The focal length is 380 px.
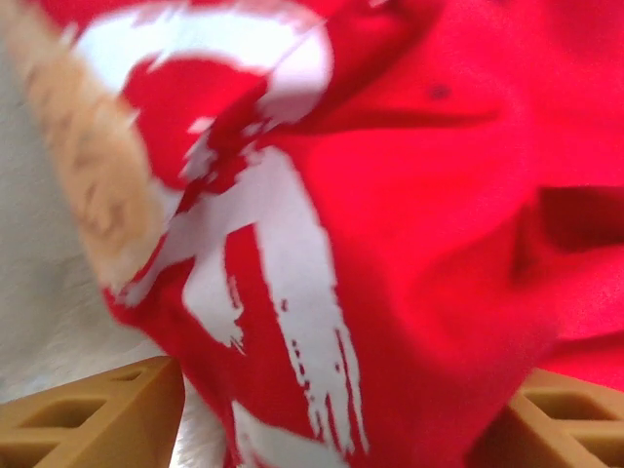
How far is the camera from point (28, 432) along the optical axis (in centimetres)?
6.0

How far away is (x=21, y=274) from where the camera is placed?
0.336 ft

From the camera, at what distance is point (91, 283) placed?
11.1 centimetres

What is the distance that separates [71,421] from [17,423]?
0.011 metres

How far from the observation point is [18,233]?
10.2 cm

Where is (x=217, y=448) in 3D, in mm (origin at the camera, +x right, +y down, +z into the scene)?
(-32, 76, 132)

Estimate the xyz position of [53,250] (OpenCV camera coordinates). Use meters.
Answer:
(-0.072, 0.005, 0.106)

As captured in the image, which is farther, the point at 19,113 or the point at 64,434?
the point at 19,113

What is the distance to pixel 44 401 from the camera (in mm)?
70

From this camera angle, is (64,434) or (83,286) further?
(83,286)

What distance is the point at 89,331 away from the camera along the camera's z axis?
4.37 inches

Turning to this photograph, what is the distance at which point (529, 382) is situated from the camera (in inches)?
2.85

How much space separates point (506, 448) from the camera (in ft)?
0.221

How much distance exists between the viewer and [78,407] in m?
0.072

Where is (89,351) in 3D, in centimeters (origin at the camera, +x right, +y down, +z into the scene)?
(-6.5, 3.5, 11.1)

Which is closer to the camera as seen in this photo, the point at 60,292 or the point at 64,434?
the point at 64,434

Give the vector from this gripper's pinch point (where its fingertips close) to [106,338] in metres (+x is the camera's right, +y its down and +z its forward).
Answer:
(-0.061, -0.002, 0.020)

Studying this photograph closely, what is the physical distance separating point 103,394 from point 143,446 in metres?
0.013

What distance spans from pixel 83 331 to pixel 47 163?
49mm

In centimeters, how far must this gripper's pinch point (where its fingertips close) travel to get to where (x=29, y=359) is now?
7.8

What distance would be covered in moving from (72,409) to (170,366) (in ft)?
0.067

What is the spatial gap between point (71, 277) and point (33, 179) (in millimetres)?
29

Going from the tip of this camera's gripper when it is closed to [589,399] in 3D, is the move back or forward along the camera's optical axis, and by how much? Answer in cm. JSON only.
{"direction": "back", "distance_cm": 2.7}

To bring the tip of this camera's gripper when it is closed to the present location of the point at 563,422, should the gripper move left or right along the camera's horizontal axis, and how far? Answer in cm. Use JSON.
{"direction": "right", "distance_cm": 4.0}
